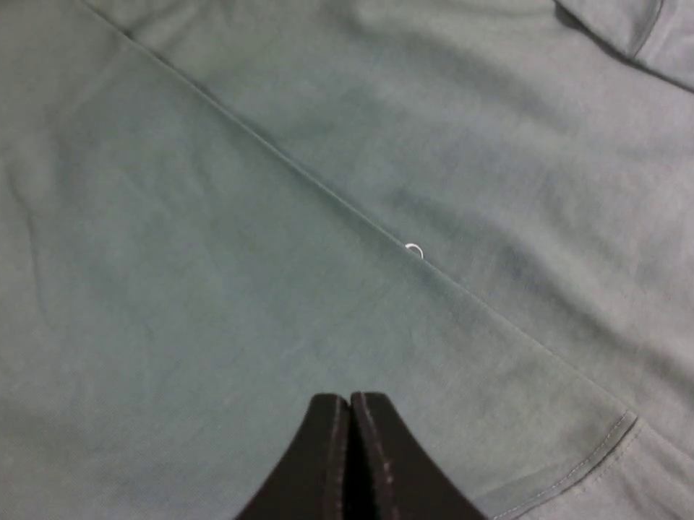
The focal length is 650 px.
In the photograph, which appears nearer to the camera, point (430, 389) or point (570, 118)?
point (430, 389)

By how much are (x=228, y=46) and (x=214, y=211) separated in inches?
2.99

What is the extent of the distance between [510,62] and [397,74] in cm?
4.9

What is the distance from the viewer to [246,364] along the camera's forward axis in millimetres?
240

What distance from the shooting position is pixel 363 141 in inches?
10.60

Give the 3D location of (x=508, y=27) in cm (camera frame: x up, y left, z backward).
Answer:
(10.0, -6.9, -28.8)

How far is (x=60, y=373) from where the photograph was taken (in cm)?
23.6

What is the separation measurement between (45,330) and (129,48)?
4.93 inches

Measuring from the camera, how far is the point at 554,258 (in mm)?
259

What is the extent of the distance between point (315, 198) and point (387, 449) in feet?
0.58

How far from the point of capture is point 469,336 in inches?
9.74

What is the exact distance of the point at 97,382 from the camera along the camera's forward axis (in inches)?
9.26

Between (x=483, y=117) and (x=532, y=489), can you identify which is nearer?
(x=532, y=489)

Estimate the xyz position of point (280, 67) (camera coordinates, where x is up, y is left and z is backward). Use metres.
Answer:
(0.082, 0.028, -0.279)

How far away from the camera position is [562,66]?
286 millimetres

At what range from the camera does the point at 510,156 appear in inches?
10.67

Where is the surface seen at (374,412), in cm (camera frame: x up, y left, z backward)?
(-2.4, -0.4, -10.4)

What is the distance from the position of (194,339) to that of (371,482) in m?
0.17

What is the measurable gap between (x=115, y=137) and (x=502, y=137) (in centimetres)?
15.9

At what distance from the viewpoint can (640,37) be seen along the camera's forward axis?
11.55 inches

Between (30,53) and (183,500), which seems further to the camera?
(30,53)
